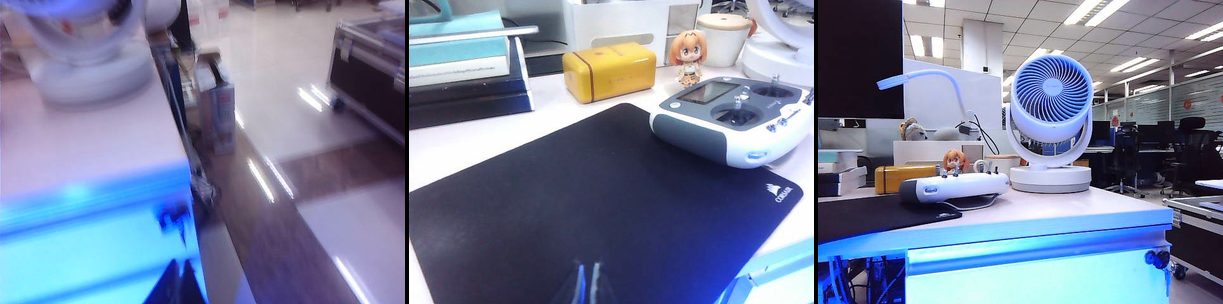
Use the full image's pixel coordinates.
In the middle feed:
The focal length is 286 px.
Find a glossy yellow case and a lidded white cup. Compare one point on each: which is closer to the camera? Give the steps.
Glossy yellow case: at (608, 71), depth ≈ 44.0 cm
Lidded white cup: at (724, 39), depth ≈ 53.4 cm
Compare the depths: 44.0 < 53.4
Closer: glossy yellow case
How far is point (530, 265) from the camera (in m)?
0.23
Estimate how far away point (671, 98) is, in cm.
37.7
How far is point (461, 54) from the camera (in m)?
0.41
